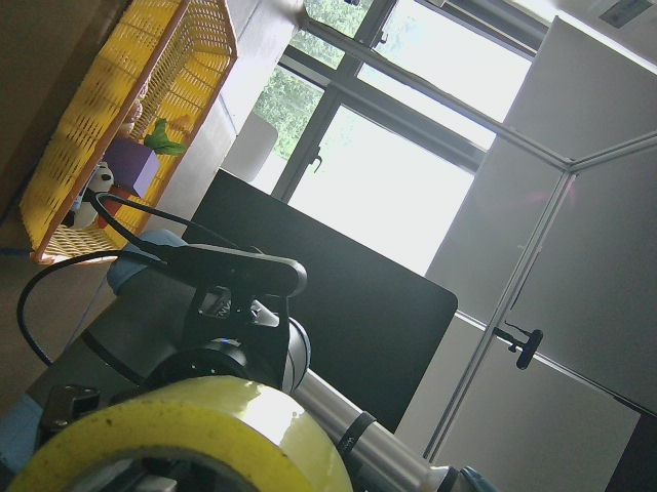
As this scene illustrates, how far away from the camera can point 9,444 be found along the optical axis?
32.3 cm

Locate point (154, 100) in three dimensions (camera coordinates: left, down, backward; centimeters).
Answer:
(26.9, -22.9, -73.6)

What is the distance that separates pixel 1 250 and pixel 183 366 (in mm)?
413

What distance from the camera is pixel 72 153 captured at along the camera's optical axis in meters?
0.53

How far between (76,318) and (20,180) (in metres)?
0.44

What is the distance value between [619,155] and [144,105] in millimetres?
1115

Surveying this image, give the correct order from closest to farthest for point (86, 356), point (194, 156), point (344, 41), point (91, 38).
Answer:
1. point (86, 356)
2. point (91, 38)
3. point (194, 156)
4. point (344, 41)

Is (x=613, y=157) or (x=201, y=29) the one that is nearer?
(x=201, y=29)

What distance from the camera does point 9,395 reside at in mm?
778

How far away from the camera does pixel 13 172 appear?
51.3cm

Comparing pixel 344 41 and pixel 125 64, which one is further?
pixel 344 41

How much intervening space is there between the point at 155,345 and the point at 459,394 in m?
1.19

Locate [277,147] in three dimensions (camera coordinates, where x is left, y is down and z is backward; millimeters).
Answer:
(311, -618, -2894)

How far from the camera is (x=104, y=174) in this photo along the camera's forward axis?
592 millimetres

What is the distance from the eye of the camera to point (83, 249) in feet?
2.12

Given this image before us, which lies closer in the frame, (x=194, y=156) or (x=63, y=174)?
(x=63, y=174)

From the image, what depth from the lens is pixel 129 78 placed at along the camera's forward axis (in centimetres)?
53.4

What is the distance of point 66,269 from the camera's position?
29.32 inches

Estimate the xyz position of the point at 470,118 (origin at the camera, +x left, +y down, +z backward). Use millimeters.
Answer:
(-416, -384, -1403)

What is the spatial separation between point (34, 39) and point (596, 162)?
1300 mm

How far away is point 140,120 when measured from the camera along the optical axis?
722 millimetres

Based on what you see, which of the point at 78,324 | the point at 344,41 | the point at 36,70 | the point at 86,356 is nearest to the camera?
the point at 86,356

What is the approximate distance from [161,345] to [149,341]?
0.01m
